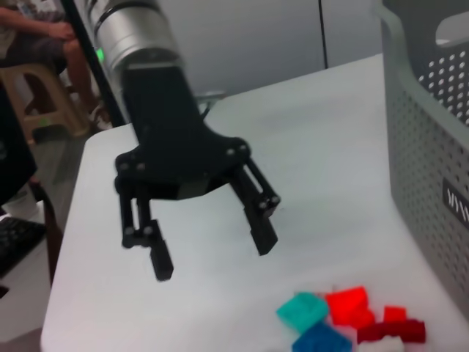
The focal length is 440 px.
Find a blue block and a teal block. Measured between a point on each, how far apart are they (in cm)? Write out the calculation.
Blue block: at (321, 337), depth ≈ 33.3 cm
Teal block: at (305, 309), depth ≈ 34.9 cm
Gap across the image ≈ 1.9 cm
Depth gap = 34.9 - 33.3 = 1.6 cm
Total distance = sqrt(gap across the image^2 + depth gap^2) = sqrt(1.9^2 + 1.6^2) = 2.5 cm
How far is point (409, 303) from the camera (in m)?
0.35
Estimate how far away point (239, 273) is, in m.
0.41
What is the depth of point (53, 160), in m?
2.29
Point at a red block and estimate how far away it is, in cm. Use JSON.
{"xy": [393, 313], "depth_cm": 33.8}
